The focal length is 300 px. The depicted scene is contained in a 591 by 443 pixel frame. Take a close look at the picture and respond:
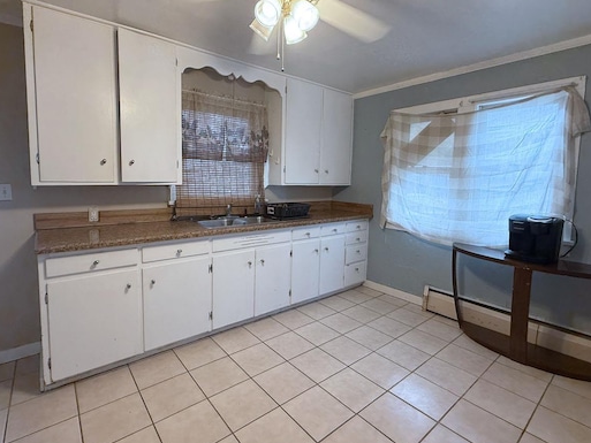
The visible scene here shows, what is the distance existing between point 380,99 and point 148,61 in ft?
8.16

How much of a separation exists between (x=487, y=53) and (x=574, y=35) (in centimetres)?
52

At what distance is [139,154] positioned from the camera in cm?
215

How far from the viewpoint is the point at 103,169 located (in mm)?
2030

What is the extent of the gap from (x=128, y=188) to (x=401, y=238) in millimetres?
2806

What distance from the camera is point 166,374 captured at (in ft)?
6.69

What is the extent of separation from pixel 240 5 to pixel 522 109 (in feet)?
7.68

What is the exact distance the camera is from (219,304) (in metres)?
2.47

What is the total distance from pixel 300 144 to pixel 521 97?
1980 mm

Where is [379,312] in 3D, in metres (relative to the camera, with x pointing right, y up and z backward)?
(0.84, -0.90, -3.09)

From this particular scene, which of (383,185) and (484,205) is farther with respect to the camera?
(383,185)

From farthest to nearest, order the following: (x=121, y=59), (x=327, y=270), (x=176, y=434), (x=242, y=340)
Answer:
(x=327, y=270) > (x=242, y=340) > (x=121, y=59) > (x=176, y=434)

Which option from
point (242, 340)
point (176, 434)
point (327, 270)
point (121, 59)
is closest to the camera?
point (176, 434)

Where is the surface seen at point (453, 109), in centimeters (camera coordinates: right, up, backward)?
(152, 109, -286)

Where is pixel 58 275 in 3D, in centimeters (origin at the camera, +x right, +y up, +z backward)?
(-143, -32, -173)

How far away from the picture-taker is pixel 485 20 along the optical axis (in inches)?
75.6

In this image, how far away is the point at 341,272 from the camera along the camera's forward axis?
136 inches

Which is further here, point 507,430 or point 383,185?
point 383,185

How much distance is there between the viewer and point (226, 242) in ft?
7.99

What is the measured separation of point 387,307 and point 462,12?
2.62m

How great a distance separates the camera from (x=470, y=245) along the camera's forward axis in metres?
2.76

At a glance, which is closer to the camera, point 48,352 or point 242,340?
point 48,352

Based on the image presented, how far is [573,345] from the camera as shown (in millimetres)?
2379
